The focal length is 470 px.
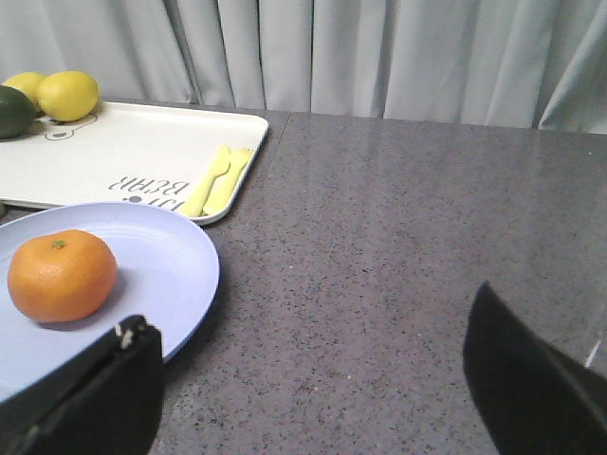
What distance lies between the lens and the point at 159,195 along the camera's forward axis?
51.4 cm

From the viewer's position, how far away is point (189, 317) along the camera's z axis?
357mm

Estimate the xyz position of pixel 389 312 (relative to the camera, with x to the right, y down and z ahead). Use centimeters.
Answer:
(7.3, 7.8, 38.3)

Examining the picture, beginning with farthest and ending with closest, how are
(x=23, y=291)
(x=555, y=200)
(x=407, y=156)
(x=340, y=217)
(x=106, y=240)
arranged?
(x=407, y=156)
(x=555, y=200)
(x=340, y=217)
(x=106, y=240)
(x=23, y=291)

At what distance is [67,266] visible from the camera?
0.34 meters

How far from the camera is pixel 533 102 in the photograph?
668 millimetres

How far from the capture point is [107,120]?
66.7 centimetres

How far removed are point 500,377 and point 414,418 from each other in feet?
0.77

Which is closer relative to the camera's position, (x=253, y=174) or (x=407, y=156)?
(x=253, y=174)

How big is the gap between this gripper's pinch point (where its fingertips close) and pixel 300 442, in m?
0.21

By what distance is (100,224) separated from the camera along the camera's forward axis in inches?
17.61

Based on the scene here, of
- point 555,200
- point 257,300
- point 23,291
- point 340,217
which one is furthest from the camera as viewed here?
point 555,200

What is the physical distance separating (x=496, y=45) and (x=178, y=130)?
447 mm

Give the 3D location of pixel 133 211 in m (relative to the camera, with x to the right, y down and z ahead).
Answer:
(-0.160, -0.004, 0.449)

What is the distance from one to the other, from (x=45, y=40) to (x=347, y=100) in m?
0.47

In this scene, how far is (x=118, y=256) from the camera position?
42.5cm

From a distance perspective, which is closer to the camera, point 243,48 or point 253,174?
point 253,174

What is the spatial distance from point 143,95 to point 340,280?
515 millimetres

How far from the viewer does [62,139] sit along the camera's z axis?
0.62 meters

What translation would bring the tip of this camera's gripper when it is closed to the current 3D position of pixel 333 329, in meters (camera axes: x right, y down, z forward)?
(0.023, 0.057, 0.250)

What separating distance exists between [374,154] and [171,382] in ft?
1.29

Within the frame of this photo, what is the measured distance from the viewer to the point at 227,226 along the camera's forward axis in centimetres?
47.6

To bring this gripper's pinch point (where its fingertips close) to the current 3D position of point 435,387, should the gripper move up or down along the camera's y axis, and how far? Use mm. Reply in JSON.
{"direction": "down", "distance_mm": 87}

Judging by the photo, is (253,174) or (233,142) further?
(233,142)

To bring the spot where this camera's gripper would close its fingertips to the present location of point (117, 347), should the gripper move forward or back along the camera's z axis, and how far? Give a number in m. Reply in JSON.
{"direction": "back", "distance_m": 0.021}

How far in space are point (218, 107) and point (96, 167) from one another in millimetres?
235

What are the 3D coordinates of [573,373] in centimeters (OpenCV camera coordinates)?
(4.6, 2.7, 8.0)
